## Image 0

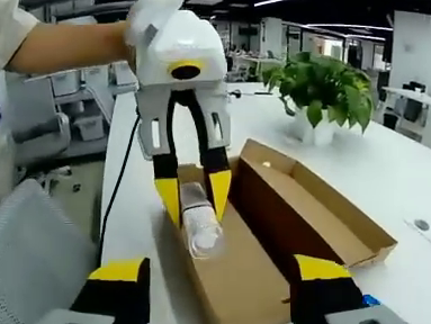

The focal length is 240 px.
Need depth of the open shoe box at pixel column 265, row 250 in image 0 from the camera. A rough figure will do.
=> 1 foot.
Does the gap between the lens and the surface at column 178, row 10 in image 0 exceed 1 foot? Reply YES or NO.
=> NO.
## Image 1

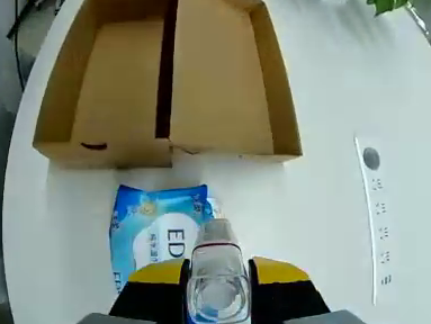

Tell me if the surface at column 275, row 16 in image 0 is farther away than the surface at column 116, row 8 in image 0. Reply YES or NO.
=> YES.
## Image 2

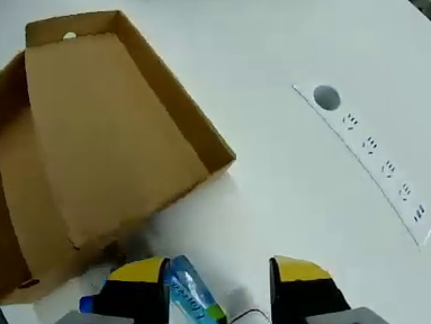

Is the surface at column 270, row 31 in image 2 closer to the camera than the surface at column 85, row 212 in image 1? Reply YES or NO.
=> NO.
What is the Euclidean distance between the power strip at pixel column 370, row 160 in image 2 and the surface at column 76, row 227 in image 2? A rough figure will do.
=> 1 foot.
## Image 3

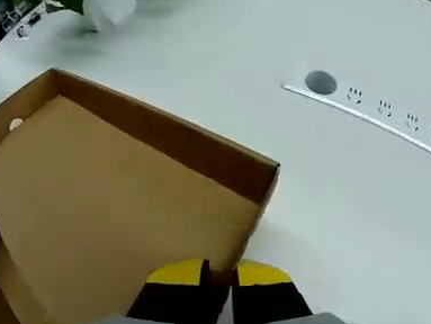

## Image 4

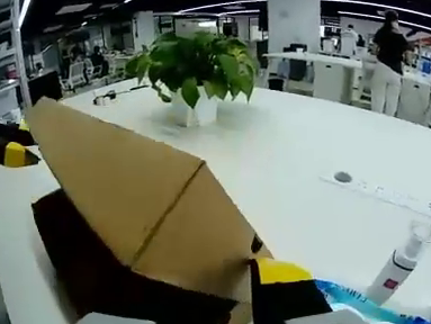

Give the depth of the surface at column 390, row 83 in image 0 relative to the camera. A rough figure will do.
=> 13 feet.
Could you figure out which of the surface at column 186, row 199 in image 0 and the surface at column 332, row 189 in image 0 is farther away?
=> The surface at column 332, row 189 in image 0.
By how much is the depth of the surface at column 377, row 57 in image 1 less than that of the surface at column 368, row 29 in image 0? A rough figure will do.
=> 13 feet.
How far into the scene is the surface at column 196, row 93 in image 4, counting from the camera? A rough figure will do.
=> 2 feet.
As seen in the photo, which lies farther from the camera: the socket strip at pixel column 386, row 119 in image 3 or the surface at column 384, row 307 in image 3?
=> The socket strip at pixel column 386, row 119 in image 3.
